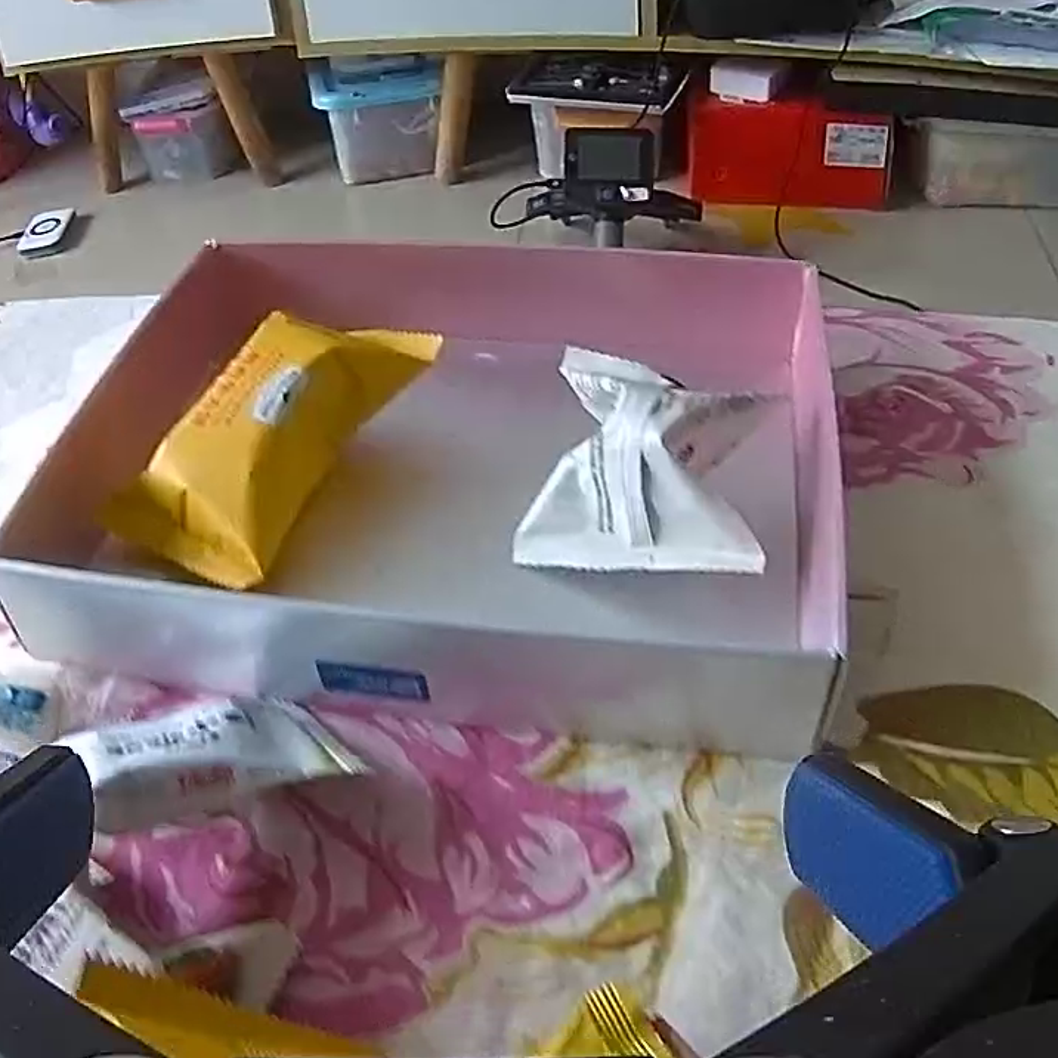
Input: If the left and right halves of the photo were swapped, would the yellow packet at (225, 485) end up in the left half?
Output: no
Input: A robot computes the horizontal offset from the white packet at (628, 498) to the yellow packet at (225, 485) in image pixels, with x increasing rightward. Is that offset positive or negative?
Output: negative
